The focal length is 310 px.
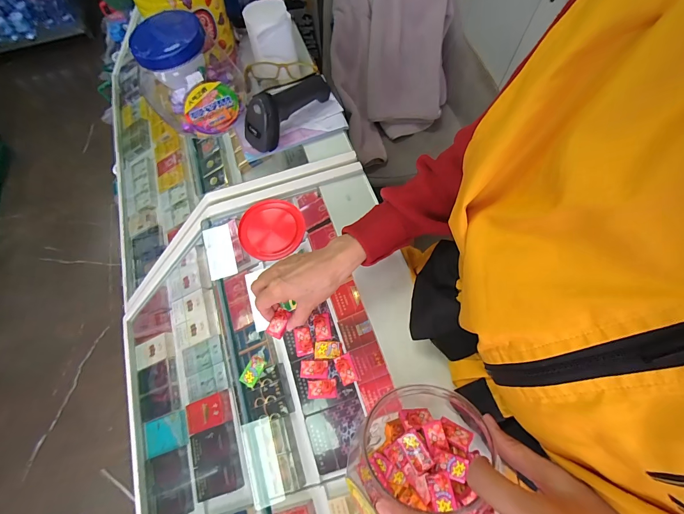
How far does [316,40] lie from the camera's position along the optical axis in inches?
68.31

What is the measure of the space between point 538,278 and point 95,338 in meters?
1.54

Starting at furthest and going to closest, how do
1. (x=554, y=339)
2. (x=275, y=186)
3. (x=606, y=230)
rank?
(x=275, y=186), (x=554, y=339), (x=606, y=230)

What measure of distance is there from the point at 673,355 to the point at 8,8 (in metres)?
2.77

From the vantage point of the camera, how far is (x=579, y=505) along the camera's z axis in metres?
0.19

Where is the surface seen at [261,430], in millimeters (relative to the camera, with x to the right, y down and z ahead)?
(-145, 311, 562)

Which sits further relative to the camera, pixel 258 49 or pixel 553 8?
pixel 553 8

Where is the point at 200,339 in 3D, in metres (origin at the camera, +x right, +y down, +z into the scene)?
(-0.294, 0.173, 0.655)

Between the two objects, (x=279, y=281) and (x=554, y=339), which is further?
(x=279, y=281)

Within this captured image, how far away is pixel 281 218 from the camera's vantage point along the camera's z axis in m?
0.49

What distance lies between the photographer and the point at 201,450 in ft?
1.88

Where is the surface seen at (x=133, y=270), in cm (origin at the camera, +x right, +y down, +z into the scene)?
(-51.6, 3.4, 77.7)

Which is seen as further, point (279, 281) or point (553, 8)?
point (553, 8)

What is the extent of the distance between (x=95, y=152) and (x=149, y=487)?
171.3 cm

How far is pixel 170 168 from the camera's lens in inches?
32.95

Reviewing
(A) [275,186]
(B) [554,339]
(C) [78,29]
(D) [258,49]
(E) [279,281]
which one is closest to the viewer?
(B) [554,339]

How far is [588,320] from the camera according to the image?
6.58 inches

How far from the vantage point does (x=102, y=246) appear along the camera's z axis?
1.41m

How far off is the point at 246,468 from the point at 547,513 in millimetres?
521

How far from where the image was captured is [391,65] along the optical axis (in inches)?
40.03

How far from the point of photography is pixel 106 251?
1.39 meters

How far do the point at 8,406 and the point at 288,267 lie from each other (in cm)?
151.7

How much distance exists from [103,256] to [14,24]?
1.48 m
